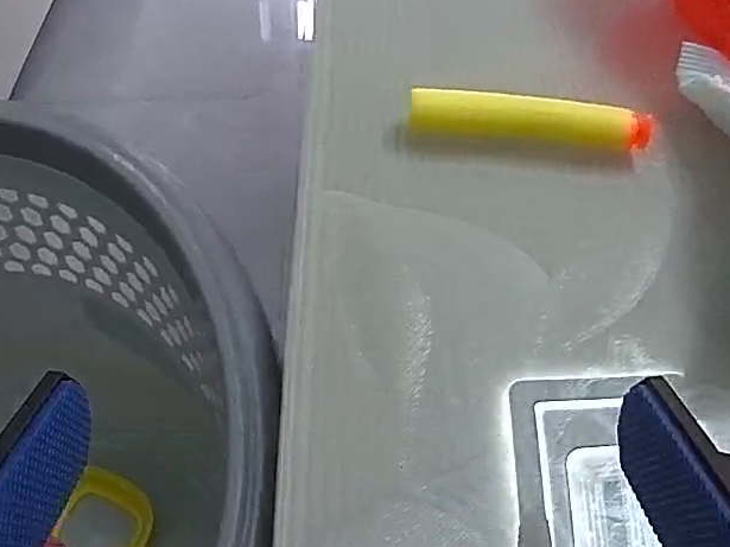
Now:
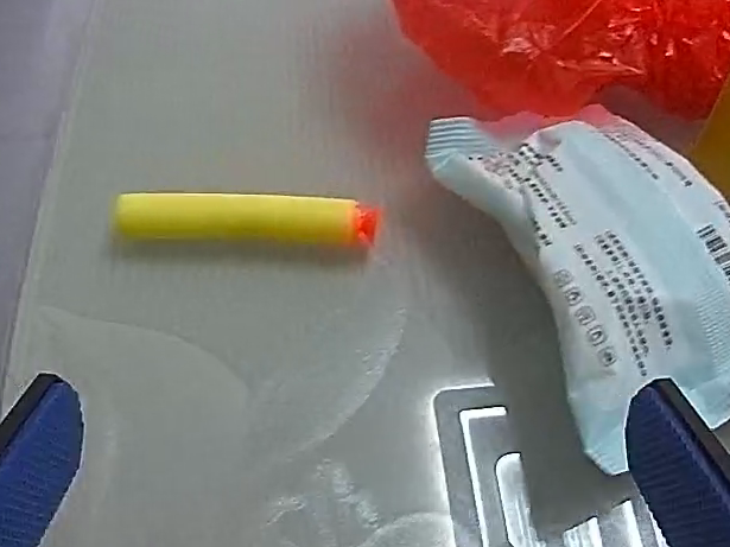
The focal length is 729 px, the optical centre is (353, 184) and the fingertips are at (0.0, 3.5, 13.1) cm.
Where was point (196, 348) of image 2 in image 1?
[493, 234]
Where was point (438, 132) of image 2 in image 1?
[689, 65]
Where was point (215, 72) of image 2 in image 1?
out of view
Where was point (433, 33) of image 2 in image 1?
out of view
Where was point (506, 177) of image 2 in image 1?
out of view
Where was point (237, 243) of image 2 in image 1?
[522, 143]
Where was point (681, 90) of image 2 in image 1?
out of view
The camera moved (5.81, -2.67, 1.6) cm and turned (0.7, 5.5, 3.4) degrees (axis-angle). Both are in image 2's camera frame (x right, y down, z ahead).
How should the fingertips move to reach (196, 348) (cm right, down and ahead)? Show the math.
Same point in image 1: (493, 234)
Lens distortion: small
With the camera's turn undone = (493, 234) rotated by (-0.7, -5.5, -3.4) degrees = (425, 236)
Disparity in x = 425 - 196 = 229 px
Pixels from centre = 425 - 353 = 72 px
Depth = (focal length × move right - pixels from centre × move ahead) / disparity = (729 × 5.81 - 72 × 1.6) / 229 = (4235.49 - 115.2) / 229 = 4120.29 / 229 = 18.0 cm
Right of the camera ≈ -4.0 cm
Down from the camera ≈ 4.2 cm
Offset = (right, down, depth) - fingertips = (-4.0, 4.2, 18.0) - (0.0, 3.5, 13.1) = (-4.0, 0.7, 4.9) cm
Is that point where the fingertips would close? no
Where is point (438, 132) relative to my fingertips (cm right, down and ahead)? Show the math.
Same point in image 1: (689, 65)
Lens distortion: too large to triangulate
Depth ≈ 20.6 cm
Right of the camera = (x - centre x) × depth / focal length = (438 - 353) × 20.6 / 729 = 2.4 cm
Down from the camera = (y - centre y) × depth / focal length = (132 - 184) × 20.6 / 729 = -1.5 cm
Offset = (right, down, depth) - fingertips = (2.4, -1.5, 20.6) - (0.0, 3.5, 13.1) = (2.4, -5.0, 7.5) cm
Is that point where the fingertips would close? no
